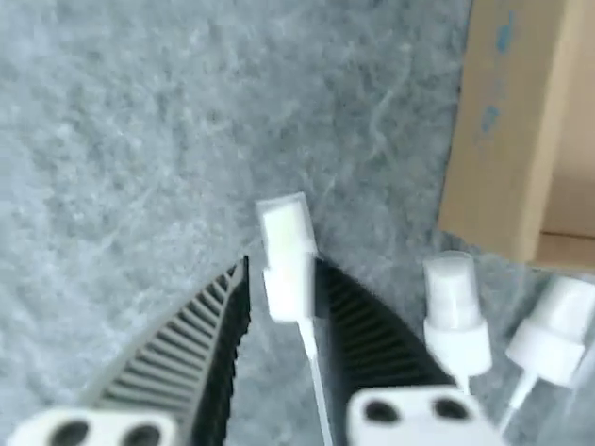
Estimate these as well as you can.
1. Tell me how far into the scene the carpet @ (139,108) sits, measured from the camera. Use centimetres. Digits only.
13.7
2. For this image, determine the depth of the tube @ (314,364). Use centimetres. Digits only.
15.5
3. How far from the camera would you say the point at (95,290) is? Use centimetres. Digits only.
14.9
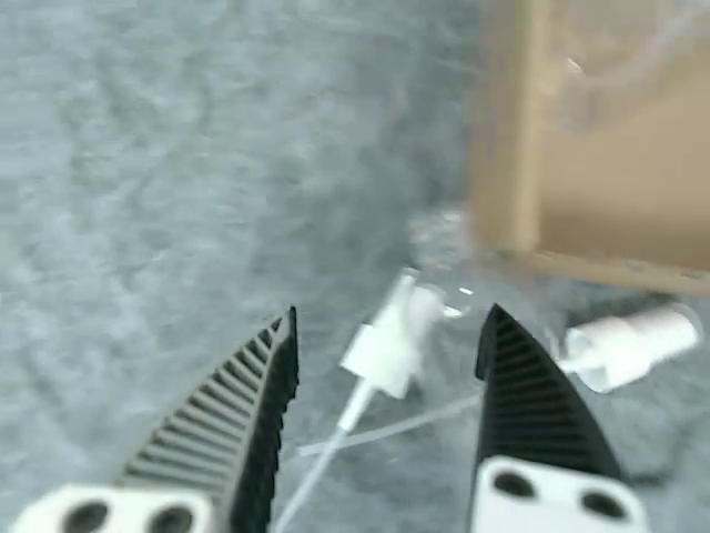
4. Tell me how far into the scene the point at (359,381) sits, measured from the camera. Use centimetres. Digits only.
16.7
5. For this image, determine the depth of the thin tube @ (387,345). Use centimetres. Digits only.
16.5
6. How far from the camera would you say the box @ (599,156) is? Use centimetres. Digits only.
18.8
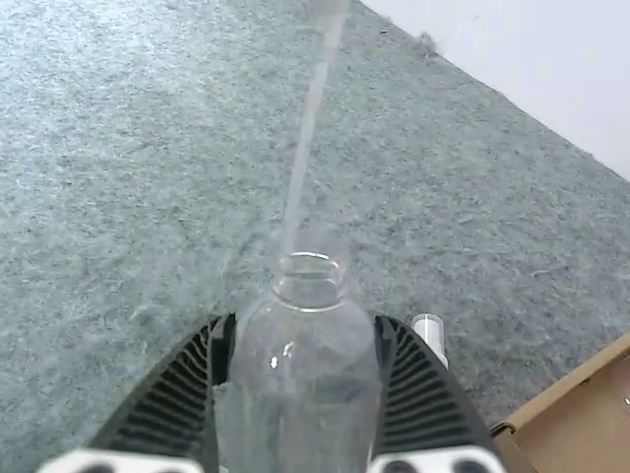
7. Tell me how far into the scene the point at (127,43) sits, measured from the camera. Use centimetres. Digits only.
33.9
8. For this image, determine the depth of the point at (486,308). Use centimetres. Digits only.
24.7
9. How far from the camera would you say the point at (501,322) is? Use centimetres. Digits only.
24.3
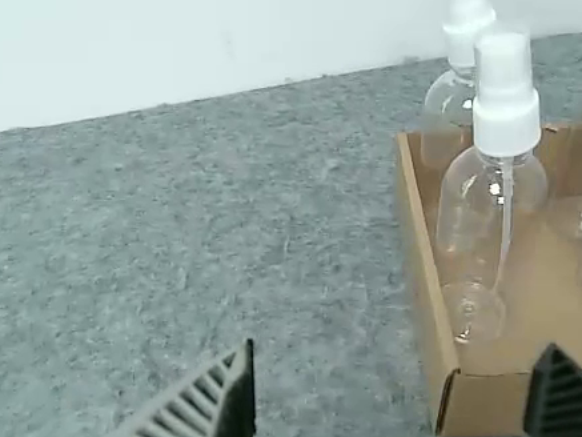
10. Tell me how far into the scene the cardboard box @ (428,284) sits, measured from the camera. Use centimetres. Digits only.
27.2
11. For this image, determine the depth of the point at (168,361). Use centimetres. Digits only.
34.0
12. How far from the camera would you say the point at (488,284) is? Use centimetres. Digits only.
32.2
